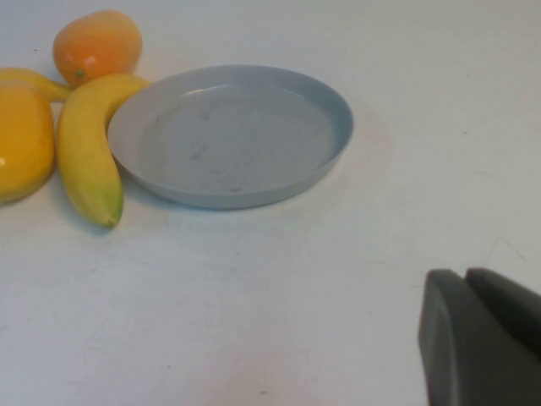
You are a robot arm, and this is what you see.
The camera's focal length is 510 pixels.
Query: Which has the larger depth value, the banana at pixel (90, 157) or the grey-blue plate at pixel (232, 136)? Tell me briefly.
Result: the grey-blue plate
Query: Which sits closer to the camera, point (139, 226) or point (222, 111), in this frame? Answer in a sentence.
Result: It looks like point (139, 226) is nearer.
Query: How far do you reckon the banana at pixel (90, 157) is from point (128, 216)? Answer in a sentence.
Result: That's roughly 4.2 cm.
Query: Compute the depth of point (395, 62) in camera coordinates. Tell me briefly.
Result: About 47.3 cm from the camera.
Query: In terms of distance from the camera, does point (272, 190) exceed point (371, 318)? True or false?
Result: true
Query: Estimate how far from the lens point (128, 216) is. Answer in a sentence.
Result: The depth is 31.6 cm.
Query: What depth would a depth sensor at the camera report for point (363, 260)? Tell me briefly.
Result: 28.7 cm from the camera.
